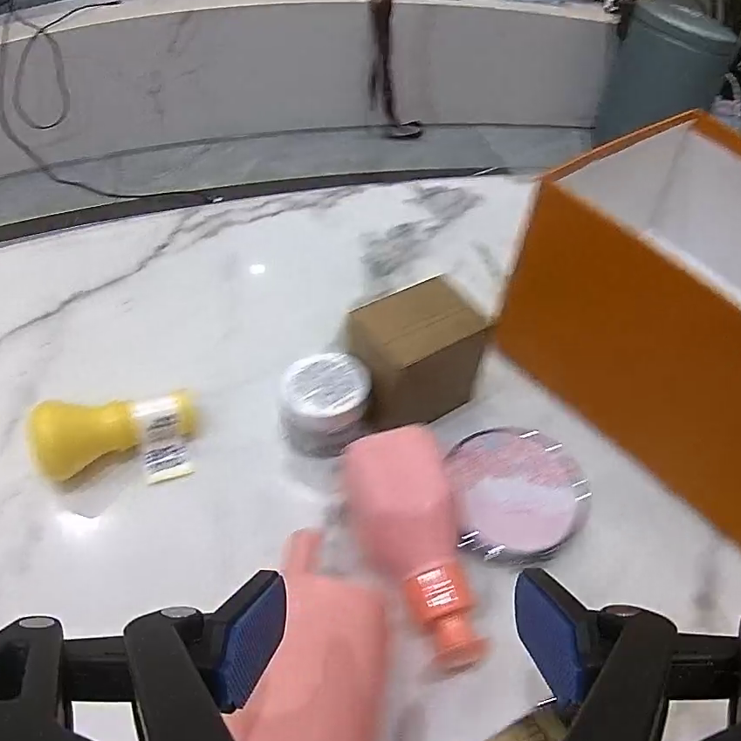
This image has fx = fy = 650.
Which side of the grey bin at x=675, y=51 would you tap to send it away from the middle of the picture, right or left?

left

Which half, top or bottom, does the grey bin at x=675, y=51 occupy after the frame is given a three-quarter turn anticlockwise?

bottom

